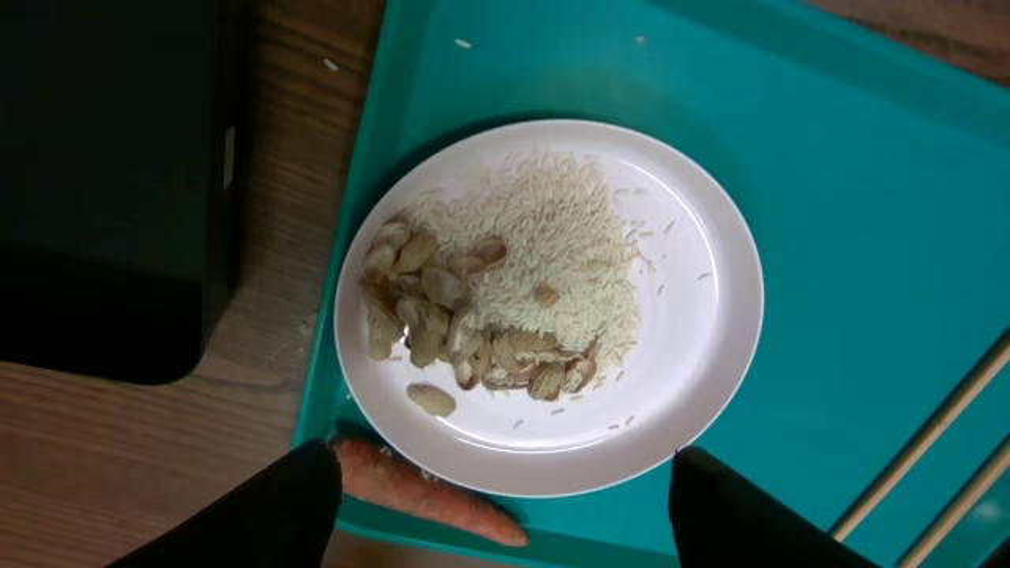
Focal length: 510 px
Let me know whether the plate exceeds 3 in in width. Answer yes or no.
yes
